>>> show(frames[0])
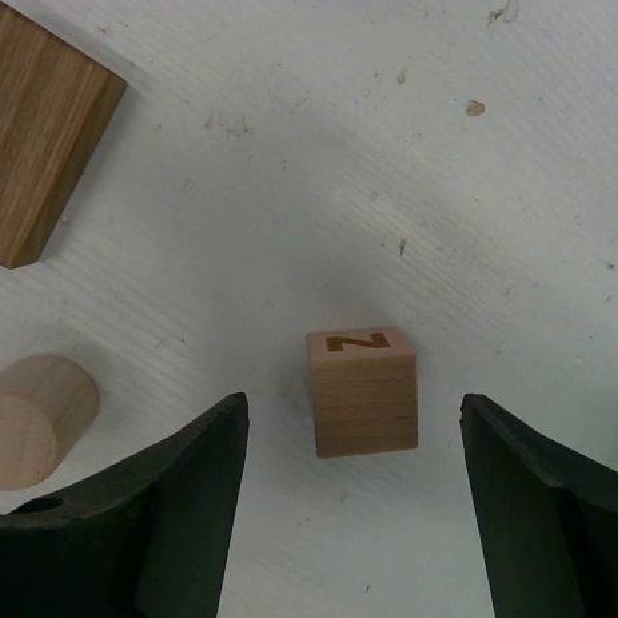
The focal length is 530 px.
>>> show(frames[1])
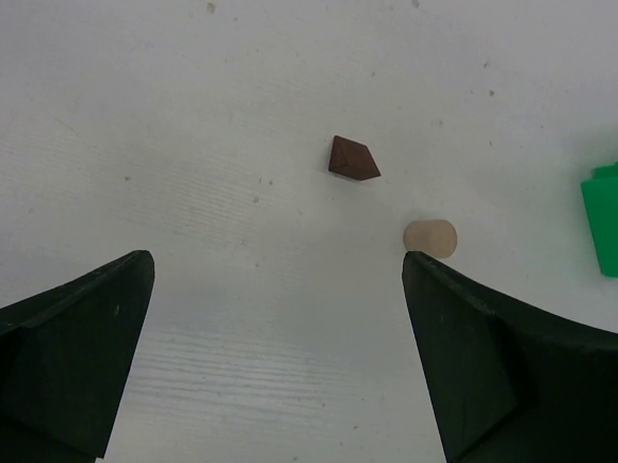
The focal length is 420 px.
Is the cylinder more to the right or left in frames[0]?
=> left
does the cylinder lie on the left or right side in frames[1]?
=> right
